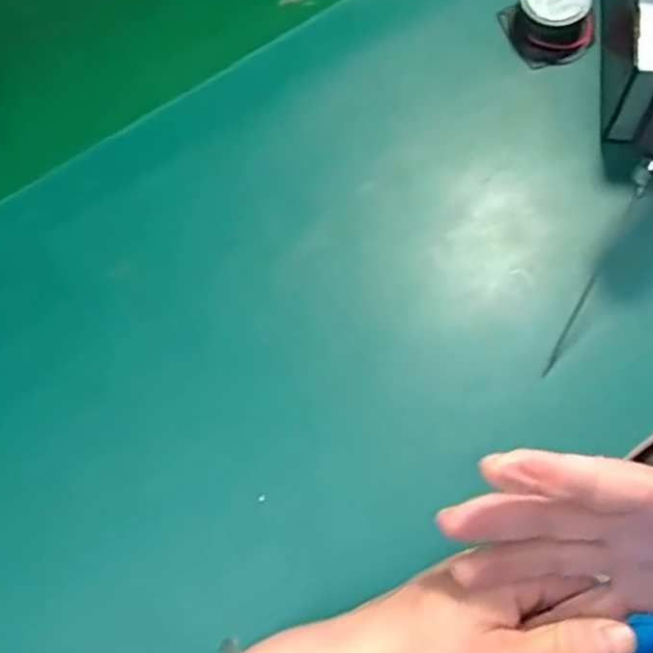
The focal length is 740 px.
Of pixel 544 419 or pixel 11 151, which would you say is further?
pixel 11 151

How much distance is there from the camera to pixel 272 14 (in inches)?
19.97

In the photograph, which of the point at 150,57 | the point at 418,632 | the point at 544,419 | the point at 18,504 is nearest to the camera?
the point at 418,632

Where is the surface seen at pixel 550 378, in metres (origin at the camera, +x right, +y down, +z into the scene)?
(0.127, 0.029, 0.407)

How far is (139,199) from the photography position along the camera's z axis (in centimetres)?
46.8

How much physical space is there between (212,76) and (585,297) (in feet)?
0.93

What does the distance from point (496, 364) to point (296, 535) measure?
147 millimetres

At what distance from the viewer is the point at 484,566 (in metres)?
0.28

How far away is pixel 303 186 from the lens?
1.499 feet

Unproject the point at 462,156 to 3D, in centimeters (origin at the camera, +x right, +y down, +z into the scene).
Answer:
(8.8, -11.0, 46.6)

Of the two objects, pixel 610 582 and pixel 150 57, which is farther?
pixel 150 57

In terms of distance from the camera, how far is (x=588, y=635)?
27.3 centimetres

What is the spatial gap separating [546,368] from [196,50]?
324mm

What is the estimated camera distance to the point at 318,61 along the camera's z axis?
486 mm

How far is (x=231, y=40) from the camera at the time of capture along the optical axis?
0.51 meters

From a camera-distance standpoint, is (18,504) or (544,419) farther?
(18,504)

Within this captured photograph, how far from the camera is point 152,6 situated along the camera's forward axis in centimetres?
53.6

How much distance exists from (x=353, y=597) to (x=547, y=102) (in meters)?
0.32

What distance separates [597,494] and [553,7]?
32.5 cm

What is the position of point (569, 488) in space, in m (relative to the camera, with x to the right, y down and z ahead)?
(0.084, 0.055, 0.250)

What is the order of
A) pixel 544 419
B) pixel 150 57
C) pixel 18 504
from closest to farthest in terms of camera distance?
pixel 544 419 → pixel 18 504 → pixel 150 57

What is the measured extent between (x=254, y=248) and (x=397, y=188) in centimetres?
9.5

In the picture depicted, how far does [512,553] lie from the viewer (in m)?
0.28
